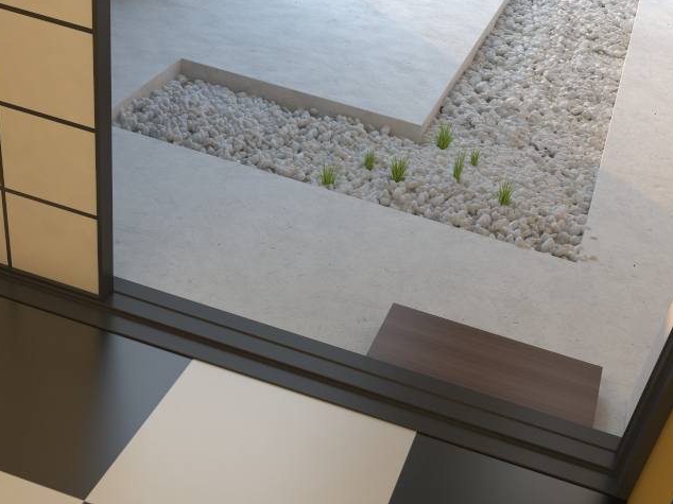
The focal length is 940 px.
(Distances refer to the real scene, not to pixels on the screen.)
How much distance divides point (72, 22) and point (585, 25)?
179 inches

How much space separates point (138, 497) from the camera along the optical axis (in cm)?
218

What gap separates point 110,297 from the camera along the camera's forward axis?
110 inches

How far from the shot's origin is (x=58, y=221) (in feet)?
8.84

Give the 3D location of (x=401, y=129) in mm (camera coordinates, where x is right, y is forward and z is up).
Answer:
(302, 4420, 555)

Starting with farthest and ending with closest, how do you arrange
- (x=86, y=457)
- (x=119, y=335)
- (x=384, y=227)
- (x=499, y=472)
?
(x=384, y=227) → (x=119, y=335) → (x=499, y=472) → (x=86, y=457)

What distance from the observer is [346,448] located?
2.42m

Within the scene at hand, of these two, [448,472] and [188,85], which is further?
[188,85]

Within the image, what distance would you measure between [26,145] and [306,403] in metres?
1.03

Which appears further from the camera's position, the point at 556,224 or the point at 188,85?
the point at 188,85

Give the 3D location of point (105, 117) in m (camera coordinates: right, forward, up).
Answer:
(-0.59, 2.50, 0.34)

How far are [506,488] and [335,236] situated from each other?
1.44 m

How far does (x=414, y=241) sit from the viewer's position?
362cm

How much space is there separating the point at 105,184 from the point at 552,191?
7.39 feet

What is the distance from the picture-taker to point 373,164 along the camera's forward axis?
4.13 meters

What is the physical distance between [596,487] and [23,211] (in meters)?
1.76

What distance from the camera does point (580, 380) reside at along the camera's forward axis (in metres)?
2.86

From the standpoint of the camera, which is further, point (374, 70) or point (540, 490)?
point (374, 70)

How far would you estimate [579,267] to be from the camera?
3.63 meters

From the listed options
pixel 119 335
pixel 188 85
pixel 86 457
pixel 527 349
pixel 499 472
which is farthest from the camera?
pixel 188 85

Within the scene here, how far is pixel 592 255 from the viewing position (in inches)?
146

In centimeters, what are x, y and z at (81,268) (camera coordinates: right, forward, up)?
(-74, 276, -5)

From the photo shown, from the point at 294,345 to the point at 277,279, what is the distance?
1.83 feet
